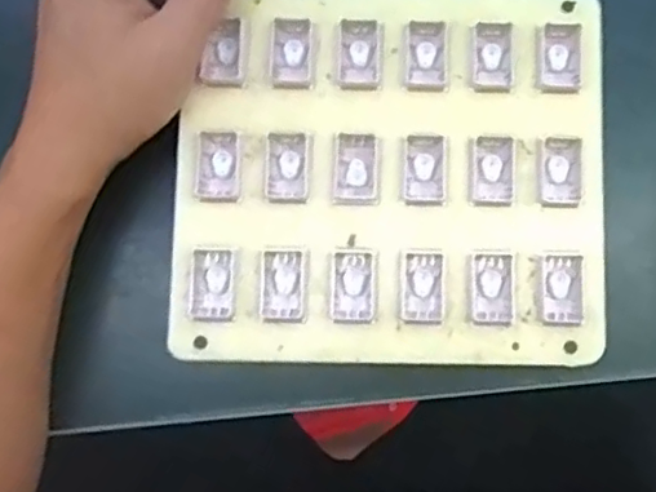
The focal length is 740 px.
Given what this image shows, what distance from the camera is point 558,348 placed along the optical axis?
33.2 centimetres

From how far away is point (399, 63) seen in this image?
1.150 feet

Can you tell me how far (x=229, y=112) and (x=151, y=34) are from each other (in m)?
0.050

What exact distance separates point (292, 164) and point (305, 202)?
0.068ft

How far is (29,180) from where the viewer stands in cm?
33.4

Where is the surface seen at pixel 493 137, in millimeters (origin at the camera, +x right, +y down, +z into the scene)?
(79, -51, 343)

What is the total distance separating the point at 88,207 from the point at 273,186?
8.3 centimetres

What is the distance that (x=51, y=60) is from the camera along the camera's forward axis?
1.109ft

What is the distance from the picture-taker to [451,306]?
33.9cm

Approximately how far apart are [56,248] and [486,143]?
0.654 ft

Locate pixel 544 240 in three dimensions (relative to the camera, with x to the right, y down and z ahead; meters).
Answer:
(0.101, -0.002, 0.335)

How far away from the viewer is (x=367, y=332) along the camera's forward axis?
34.3 centimetres

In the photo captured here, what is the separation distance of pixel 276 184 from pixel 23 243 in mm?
110

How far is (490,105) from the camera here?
1.130 ft

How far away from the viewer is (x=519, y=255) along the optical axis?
1.103 feet

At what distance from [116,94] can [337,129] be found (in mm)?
97

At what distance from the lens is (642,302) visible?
35.3cm

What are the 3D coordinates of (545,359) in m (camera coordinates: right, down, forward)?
(0.100, 0.052, 0.332)
